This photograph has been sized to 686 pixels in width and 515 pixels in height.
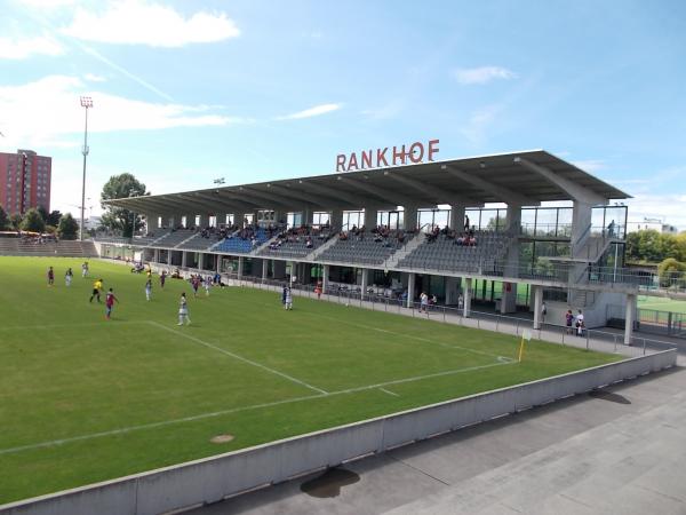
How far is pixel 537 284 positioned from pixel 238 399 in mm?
22556

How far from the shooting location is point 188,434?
12.1 m

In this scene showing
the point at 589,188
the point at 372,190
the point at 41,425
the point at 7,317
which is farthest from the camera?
the point at 372,190

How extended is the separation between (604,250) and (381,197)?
18487 mm

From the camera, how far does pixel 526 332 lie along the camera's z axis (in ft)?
69.4

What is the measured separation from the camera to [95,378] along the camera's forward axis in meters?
16.2

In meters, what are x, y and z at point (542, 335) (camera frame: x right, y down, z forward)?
(11.34, 4.45, 29.88)

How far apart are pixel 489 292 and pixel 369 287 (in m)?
10.9

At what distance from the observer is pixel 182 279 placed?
54969mm

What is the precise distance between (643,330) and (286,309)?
23908mm

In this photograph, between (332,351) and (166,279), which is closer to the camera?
(332,351)

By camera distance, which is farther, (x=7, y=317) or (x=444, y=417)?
(x=7, y=317)

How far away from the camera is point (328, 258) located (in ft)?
157

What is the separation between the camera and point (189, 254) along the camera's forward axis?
78875mm

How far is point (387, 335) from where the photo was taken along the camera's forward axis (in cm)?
2728

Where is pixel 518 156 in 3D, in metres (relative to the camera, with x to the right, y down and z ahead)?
(10.28, -5.93, 30.80)

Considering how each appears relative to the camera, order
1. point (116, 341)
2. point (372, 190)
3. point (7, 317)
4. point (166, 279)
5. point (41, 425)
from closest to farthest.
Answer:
point (41, 425) → point (116, 341) → point (7, 317) → point (372, 190) → point (166, 279)

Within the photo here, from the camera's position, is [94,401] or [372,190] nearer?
[94,401]

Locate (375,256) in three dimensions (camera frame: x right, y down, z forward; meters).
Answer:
(2.74, -0.05, 44.28)

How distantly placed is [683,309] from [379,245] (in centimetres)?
3596

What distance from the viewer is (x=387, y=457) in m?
11.8

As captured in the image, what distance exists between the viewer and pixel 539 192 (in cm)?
3894

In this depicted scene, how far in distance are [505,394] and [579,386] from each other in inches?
181
